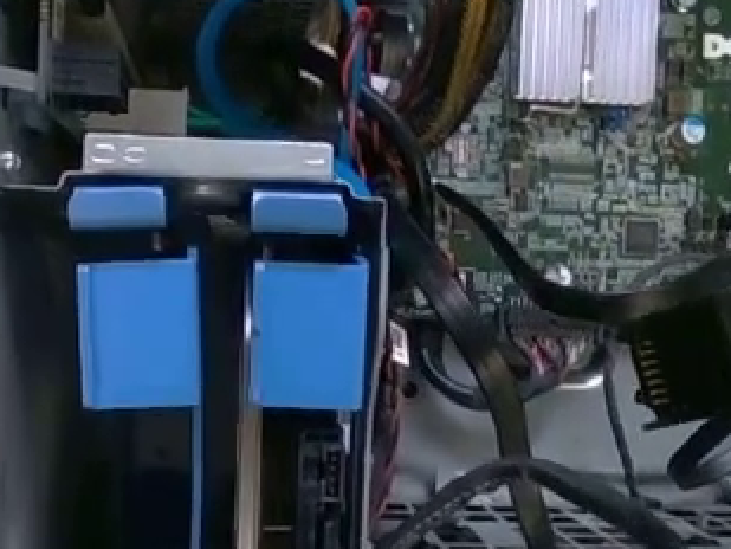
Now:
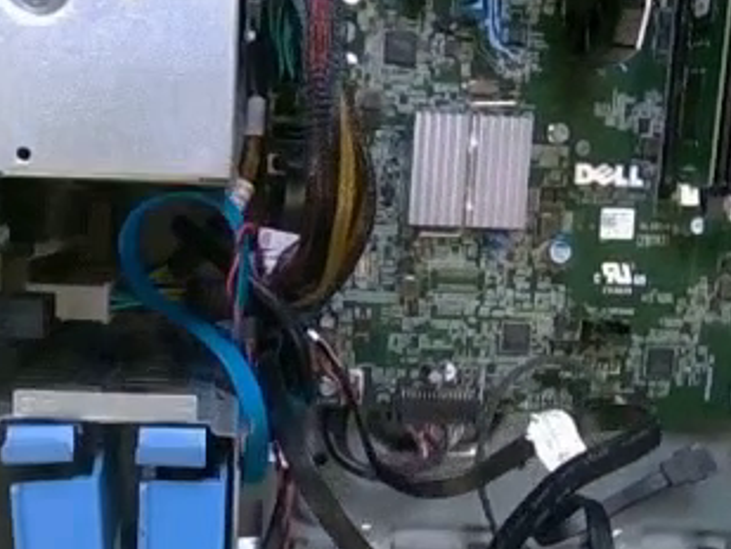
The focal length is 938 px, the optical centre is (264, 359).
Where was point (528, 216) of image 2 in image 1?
[654, 92]
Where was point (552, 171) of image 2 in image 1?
[677, 43]
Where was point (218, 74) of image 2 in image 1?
out of view
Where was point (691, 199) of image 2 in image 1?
out of view
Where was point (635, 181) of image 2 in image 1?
out of view
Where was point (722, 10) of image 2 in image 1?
out of view
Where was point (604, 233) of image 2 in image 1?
out of view
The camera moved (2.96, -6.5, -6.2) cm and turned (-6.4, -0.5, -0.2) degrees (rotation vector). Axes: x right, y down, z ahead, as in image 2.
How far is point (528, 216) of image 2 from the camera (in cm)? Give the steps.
Same point in image 1: (654, 92)
Lens distortion: small
With the camera's turn undone = (654, 92) rotated by (6.4, 0.5, 0.2) degrees = (680, -25)
Shift in y = -25 − 216 = -241 px
Pixels from centre = -25 − 359 = -384 px
Depth = (focal length × move down − pixels from centre × move ahead) / shift = (938 × (-6.5) − (-384) × (-6.2)) / (-241) = (-6097 − 2380.8) / (-241) = -8477.8 / (-241) = 35.2 cm
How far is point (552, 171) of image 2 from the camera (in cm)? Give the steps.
Same point in image 1: (677, 43)
Lens distortion: small
With the camera's turn undone = (677, 43) rotated by (6.4, 0.5, 0.2) degrees = (707, -79)
Shift in y = -79 − 171 = -250 px
Pixels from centre = -79 − 359 = -438 px
Depth = (focal length × move down − pixels from centre × move ahead) / shift = (938 × (-6.5) − (-438) × (-6.2)) / (-250) = (-6097 − 2715.6) / (-250) = -8812.6 / (-250) = 35.3 cm
